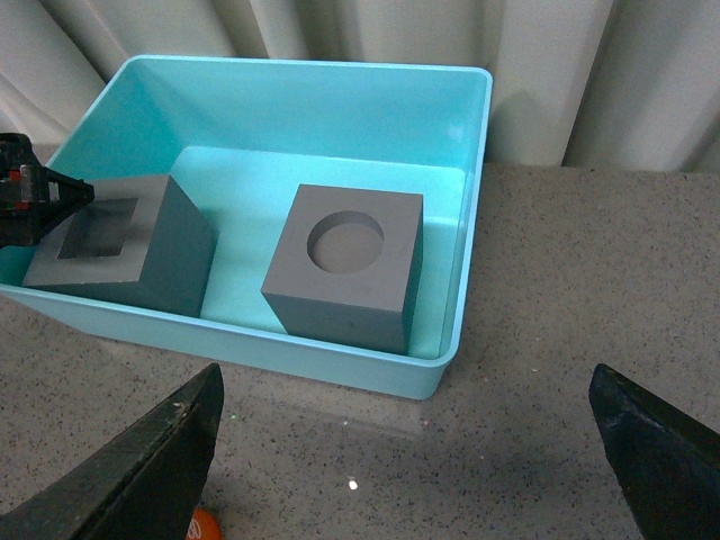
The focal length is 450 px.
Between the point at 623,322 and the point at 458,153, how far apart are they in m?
0.196

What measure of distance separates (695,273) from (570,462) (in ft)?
0.597

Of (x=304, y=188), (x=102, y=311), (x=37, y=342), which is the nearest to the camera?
(x=102, y=311)

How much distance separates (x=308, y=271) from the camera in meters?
0.281

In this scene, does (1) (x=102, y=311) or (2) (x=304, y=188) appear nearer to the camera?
(1) (x=102, y=311)

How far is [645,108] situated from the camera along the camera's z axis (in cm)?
36.9

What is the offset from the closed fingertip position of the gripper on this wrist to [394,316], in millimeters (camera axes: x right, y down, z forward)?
(12, 2, 166)

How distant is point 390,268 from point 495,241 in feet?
0.461

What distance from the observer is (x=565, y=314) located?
33.6 centimetres

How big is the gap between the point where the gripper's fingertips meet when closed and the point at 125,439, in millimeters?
54

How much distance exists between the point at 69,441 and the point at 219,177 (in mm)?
265

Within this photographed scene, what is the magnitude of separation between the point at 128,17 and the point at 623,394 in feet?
1.442

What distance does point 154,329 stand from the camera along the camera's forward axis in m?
0.290

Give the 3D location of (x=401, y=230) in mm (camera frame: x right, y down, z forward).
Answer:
(26, -29, 291)

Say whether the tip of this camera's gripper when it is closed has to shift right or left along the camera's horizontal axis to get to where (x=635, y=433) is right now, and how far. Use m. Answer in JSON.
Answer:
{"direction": "right", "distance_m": 0.045}

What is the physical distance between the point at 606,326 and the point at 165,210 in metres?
0.336

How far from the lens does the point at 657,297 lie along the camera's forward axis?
0.334 metres

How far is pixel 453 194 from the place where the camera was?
0.407 m

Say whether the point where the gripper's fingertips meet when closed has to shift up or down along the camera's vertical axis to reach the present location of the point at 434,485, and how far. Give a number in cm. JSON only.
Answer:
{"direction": "down", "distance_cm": 11.3}

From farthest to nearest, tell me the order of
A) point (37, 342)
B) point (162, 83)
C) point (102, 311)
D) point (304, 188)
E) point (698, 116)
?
1. point (162, 83)
2. point (37, 342)
3. point (698, 116)
4. point (304, 188)
5. point (102, 311)

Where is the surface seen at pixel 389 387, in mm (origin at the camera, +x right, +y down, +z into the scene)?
(19, 73, 292)

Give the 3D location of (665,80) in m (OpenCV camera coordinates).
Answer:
(0.236, -0.151, 0.344)

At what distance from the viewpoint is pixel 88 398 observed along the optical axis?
1.129ft

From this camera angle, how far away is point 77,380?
1.158ft

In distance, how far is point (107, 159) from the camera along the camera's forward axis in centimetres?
39.1

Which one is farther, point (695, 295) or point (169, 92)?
point (169, 92)

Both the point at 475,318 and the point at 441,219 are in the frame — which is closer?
the point at 475,318
